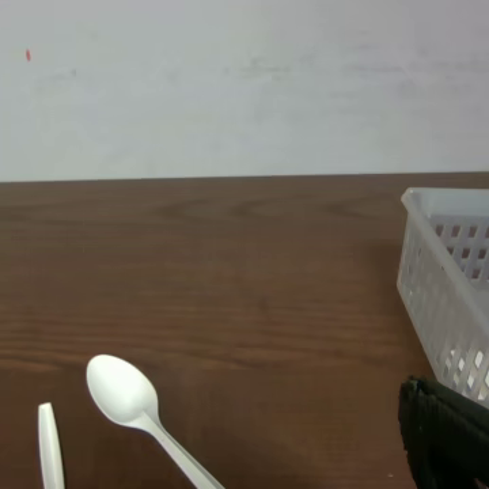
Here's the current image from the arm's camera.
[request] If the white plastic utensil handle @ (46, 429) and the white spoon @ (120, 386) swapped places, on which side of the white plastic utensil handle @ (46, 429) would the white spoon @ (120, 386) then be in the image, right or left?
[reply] Left.
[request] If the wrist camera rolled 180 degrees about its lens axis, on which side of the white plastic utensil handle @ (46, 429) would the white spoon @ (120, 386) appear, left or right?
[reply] Left.
